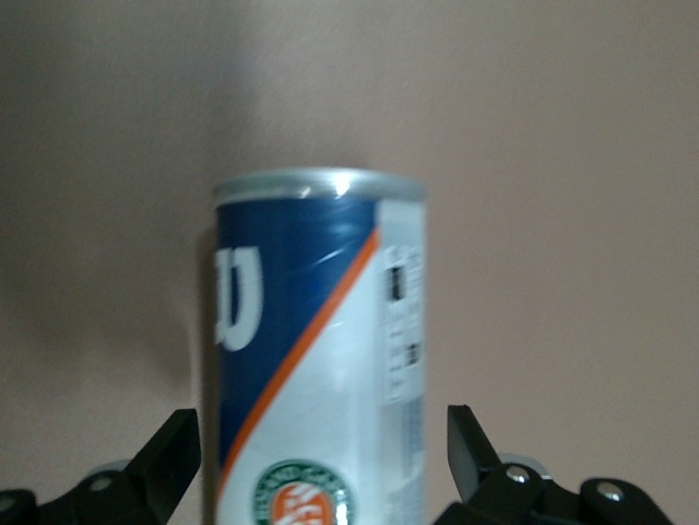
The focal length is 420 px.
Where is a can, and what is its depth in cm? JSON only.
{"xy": [318, 349], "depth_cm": 13.2}
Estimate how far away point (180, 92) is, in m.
0.18
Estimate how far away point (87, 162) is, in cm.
16.6
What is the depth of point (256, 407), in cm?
13.4
